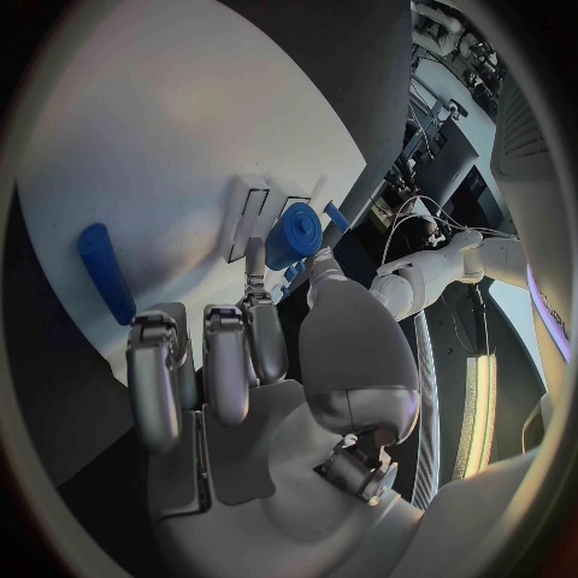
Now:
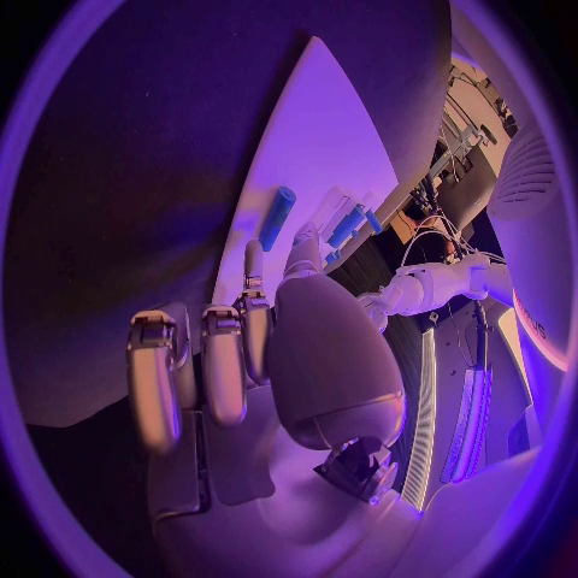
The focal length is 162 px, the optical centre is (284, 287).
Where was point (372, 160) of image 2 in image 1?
[305, 120]
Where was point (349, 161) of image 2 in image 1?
[244, 124]
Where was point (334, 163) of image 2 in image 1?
[199, 135]
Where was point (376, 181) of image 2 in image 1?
[328, 159]
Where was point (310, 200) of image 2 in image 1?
[185, 217]
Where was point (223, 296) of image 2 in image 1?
hidden
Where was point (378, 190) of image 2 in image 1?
[338, 174]
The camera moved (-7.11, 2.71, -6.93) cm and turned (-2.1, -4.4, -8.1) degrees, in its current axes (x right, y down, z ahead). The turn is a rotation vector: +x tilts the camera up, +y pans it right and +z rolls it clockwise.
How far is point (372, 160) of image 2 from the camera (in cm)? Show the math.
Match in image 1: (305, 120)
Lens distortion: too large to triangulate
Estimated depth: about 15.6 cm
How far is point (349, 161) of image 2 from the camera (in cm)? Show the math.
Match in image 1: (244, 124)
Lens distortion: too large to triangulate
Estimated depth: about 13.5 cm
